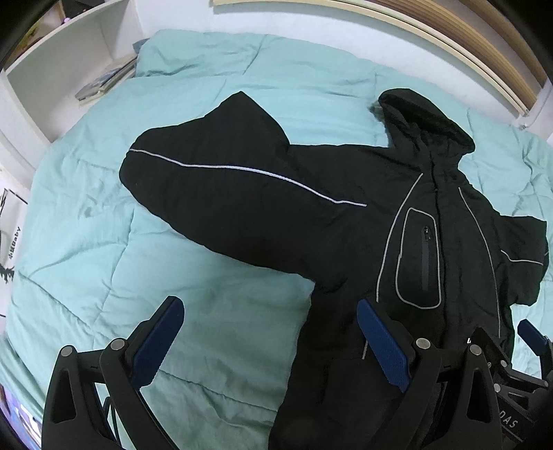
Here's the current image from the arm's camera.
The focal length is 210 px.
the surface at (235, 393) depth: 8.4 in.
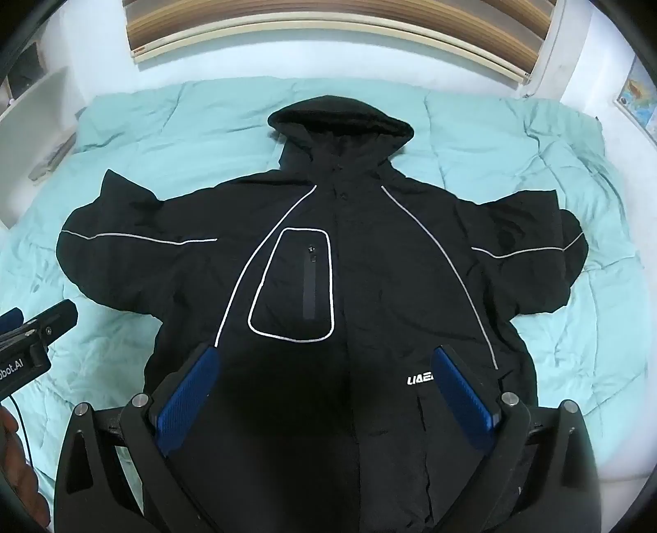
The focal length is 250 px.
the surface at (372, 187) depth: 16.7 in.
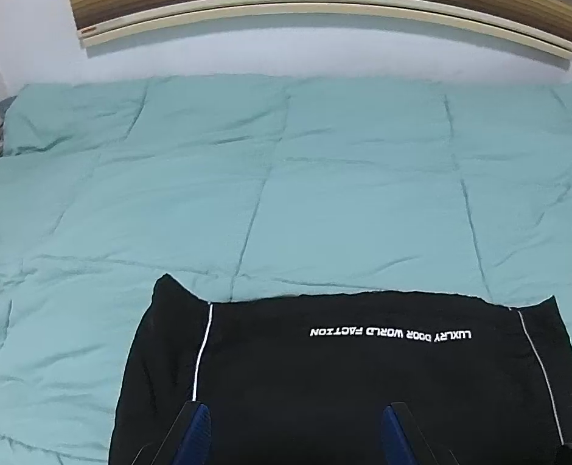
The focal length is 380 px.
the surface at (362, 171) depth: 28.2 in.
